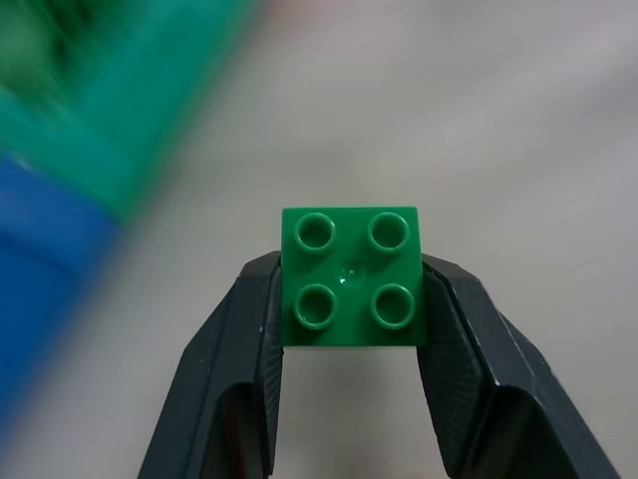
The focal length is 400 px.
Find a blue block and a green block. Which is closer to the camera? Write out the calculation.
Blue block: at (56, 235), depth ≈ 11.1 cm
Green block: at (351, 259), depth ≈ 8.9 cm
Depths: 8.9 < 11.1
Closer to the camera: green block
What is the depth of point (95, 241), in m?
0.120
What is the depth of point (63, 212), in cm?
11.2
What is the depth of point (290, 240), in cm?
9.1
